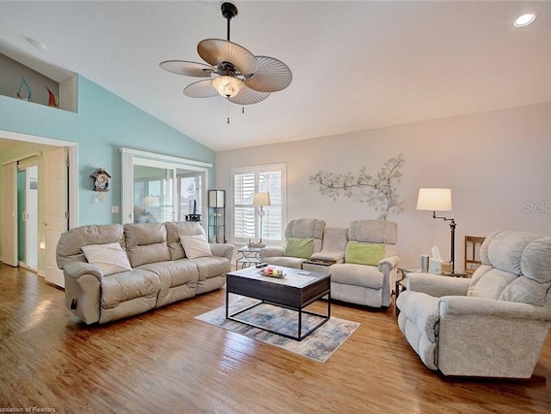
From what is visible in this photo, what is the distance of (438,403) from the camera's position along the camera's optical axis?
1875mm

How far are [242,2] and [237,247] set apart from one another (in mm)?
4505

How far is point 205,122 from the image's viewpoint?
16.9ft

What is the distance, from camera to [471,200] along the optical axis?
3.86 metres

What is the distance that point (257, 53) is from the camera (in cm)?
322

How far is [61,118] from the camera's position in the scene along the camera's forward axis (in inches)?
159

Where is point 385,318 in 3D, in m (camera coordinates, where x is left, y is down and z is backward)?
(-1.26, 1.27, -3.30)

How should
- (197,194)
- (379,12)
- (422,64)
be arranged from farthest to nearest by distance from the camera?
(197,194) > (422,64) > (379,12)

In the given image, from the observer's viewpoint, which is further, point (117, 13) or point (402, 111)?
point (402, 111)

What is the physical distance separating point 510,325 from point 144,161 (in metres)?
5.28

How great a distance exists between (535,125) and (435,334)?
3039 mm

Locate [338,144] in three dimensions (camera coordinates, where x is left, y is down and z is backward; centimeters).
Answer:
(-107, -105, -490)

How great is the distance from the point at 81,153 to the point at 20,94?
1171 mm

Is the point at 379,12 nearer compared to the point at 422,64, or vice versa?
the point at 379,12

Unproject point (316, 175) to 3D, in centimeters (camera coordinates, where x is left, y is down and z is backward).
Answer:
(-72, -57, -512)

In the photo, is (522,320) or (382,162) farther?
(382,162)

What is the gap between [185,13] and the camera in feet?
9.14

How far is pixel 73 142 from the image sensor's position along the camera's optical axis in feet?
13.6

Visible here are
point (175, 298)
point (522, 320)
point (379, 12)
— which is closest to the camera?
point (522, 320)

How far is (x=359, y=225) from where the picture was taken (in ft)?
13.9

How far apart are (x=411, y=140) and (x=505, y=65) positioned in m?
1.43

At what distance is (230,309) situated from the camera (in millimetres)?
3472

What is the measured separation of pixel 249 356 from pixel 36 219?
17.8ft
